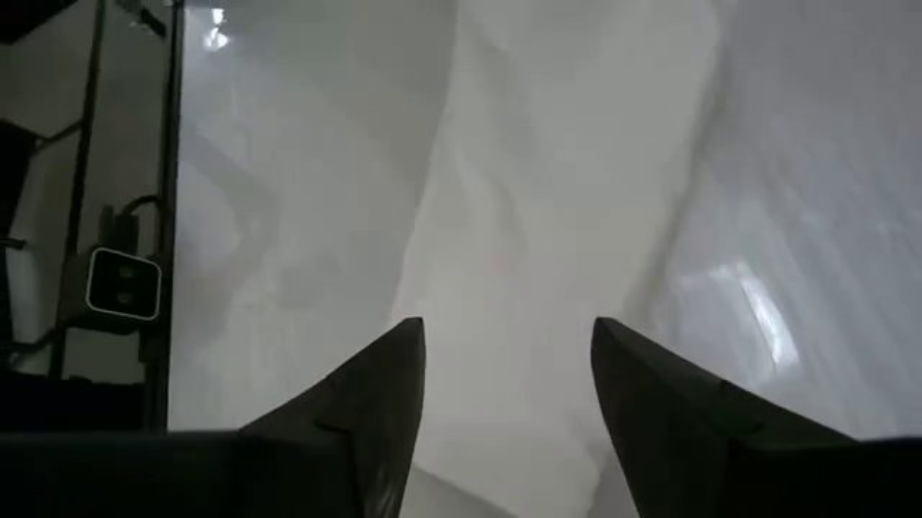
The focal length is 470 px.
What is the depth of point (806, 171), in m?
0.20
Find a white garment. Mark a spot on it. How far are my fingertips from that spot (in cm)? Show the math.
Where the fingertips would meet: at (510, 342), depth ≈ 10.9 cm
White garment: at (581, 72), depth ≈ 25.7 cm
Forward = object depth - fingertip depth = 25.7 - 10.9 = 14.8 cm
Right of the fingertips ≈ 5.3 cm
Down from the fingertips ≈ -12.3 cm
Distance = √(forward² + right² + down²) = √(14.8² + 5.3² + (-12.3)²) = 20.0 cm
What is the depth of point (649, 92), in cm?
23.9
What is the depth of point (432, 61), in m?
0.30
